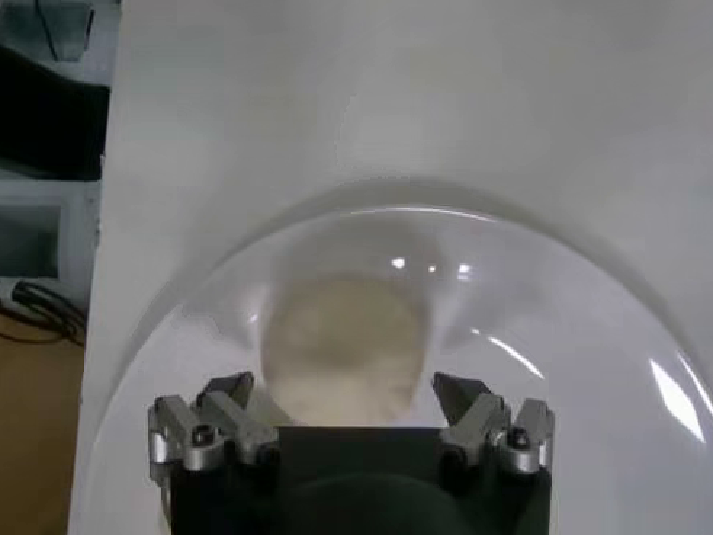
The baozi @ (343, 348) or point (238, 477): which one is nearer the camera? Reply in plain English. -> When the baozi @ (343, 348) and point (238, 477) are compared by distance to the camera, the closer is point (238, 477).
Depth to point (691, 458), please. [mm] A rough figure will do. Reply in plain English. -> The depth at point (691, 458) is 245 millimeters.
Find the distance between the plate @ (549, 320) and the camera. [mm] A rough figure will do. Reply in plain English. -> The plate @ (549, 320) has a depth from the camera of 254 millimeters.
